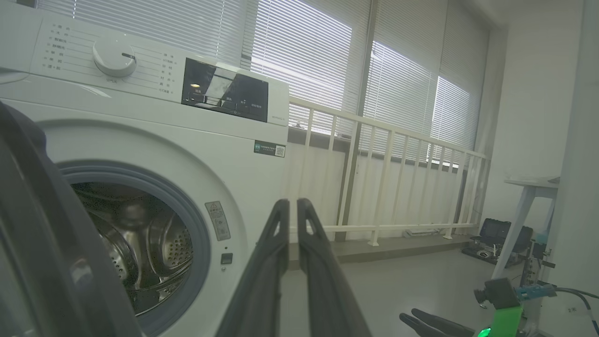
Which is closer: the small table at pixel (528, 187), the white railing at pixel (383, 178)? The small table.
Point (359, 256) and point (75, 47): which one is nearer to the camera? Point (75, 47).
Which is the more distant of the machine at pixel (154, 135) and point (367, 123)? Point (367, 123).
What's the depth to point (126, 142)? Approximately 0.36 m.
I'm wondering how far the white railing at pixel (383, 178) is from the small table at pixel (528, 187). Approximately 0.92 m.
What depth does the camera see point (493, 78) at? Approximately 2.63 m.
